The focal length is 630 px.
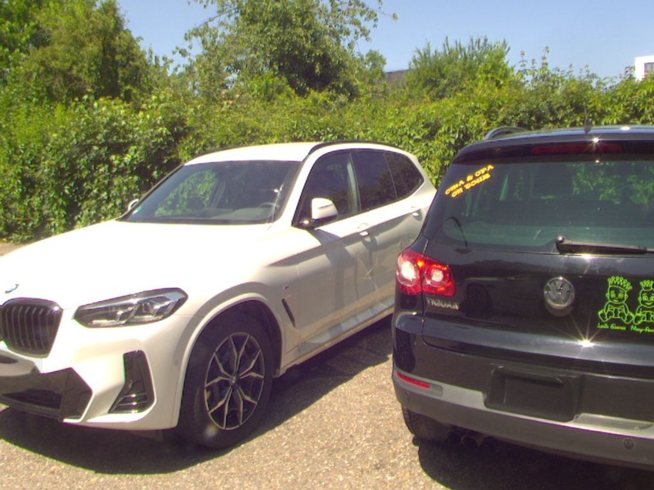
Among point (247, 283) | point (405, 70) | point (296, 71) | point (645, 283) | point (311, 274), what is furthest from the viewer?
point (405, 70)

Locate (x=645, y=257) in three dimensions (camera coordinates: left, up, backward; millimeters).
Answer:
(-1165, -39, -2373)

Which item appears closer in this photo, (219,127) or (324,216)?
(324,216)

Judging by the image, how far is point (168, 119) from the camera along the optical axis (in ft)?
35.7

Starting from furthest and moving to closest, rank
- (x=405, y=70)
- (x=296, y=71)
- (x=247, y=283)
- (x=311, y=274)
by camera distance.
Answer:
1. (x=405, y=70)
2. (x=296, y=71)
3. (x=311, y=274)
4. (x=247, y=283)

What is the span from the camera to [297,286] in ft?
13.2

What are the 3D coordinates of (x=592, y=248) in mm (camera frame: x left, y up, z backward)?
(-992, -12, -2413)

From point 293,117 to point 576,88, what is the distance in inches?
175

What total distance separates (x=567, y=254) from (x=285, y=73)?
13.8 metres

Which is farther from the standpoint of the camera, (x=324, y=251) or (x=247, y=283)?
(x=324, y=251)

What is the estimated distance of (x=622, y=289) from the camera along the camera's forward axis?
234cm

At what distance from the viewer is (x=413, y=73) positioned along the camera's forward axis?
28.5 m

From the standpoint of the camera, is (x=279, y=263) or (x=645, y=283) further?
(x=279, y=263)

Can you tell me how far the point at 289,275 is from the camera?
13.0 ft

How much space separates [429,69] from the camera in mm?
27008

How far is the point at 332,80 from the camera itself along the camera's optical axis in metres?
16.2

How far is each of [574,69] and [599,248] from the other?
5.90m

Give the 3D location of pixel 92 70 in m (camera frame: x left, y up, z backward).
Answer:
(6.07, 4.35, -16.00)

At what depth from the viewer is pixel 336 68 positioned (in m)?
16.3

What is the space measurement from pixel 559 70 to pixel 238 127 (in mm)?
5041

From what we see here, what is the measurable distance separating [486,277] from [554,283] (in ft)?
0.87

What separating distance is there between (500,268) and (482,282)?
0.30 feet

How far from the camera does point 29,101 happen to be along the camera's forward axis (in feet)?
63.2
